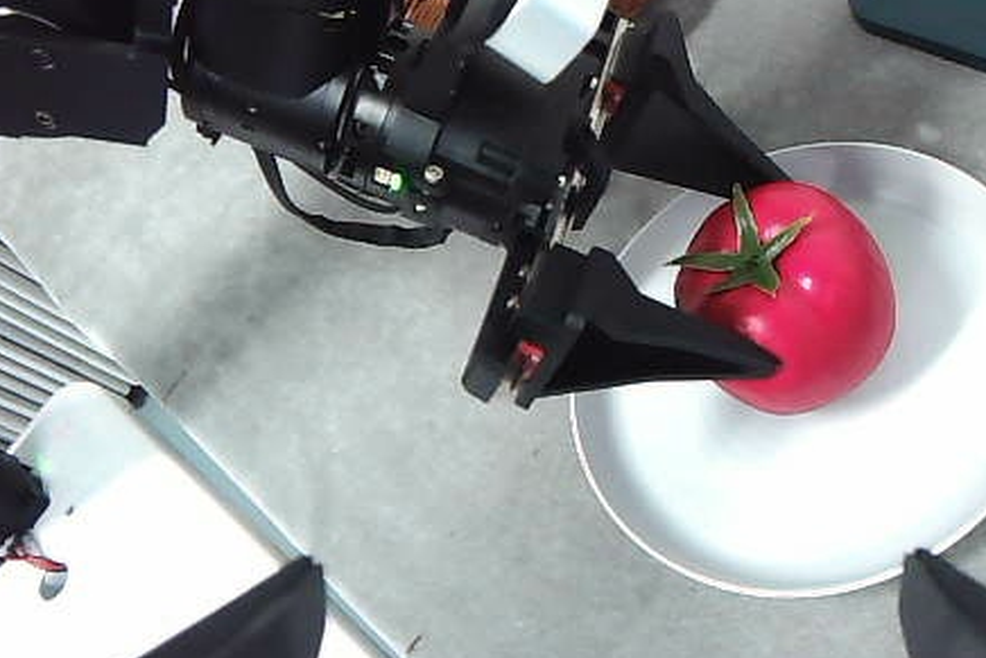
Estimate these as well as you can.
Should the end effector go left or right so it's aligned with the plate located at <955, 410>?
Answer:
Right.
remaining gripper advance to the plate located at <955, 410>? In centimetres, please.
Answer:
22.4cm.
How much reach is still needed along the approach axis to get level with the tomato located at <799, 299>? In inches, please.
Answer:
8.1in.
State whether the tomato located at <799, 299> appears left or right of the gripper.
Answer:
Right.
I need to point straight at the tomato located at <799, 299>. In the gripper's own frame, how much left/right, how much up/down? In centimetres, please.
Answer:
Right 6.0cm and down 3.4cm.
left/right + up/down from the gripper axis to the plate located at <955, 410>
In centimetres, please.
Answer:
Right 12.1cm and down 8.2cm.
